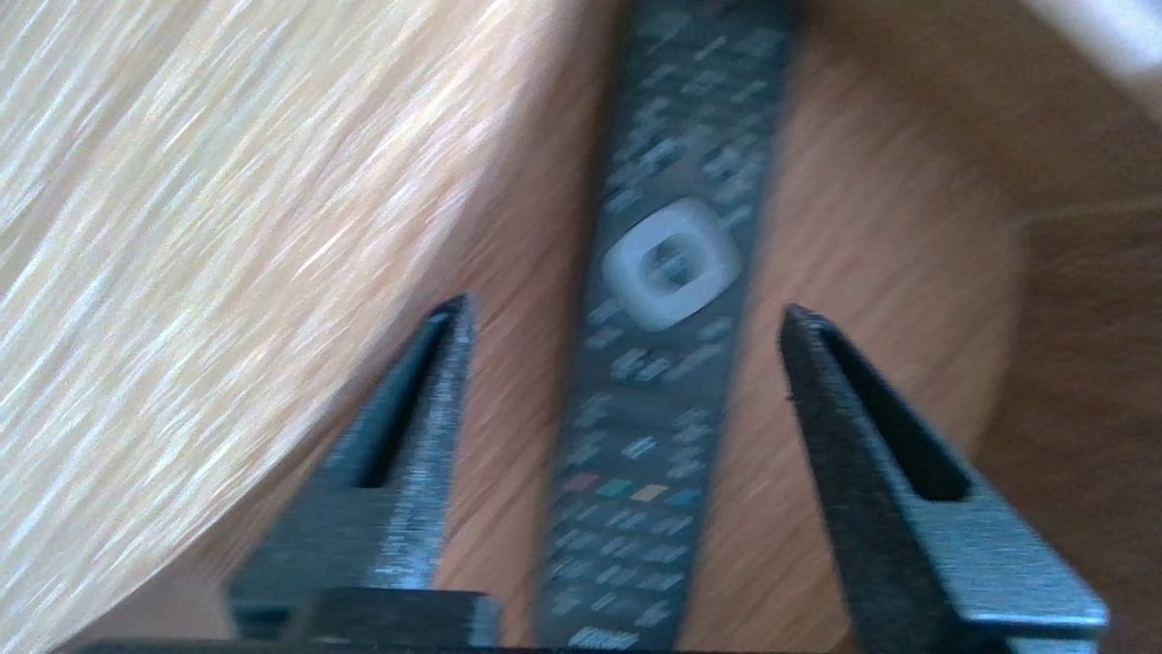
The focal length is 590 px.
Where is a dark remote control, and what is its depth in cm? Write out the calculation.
Position in the image: (708, 48)
Edges: (582, 309), (737, 336)
Span in the image = √((737 - 582)² + (336 - 309)²) = 157 px
True span ≈ 4.4 cm
Distance = focal length · true span / span in the image = 590 · 4.4 / 157 = 16.5 cm
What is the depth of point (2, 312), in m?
0.110
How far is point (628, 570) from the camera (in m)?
0.174
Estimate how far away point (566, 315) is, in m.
0.184
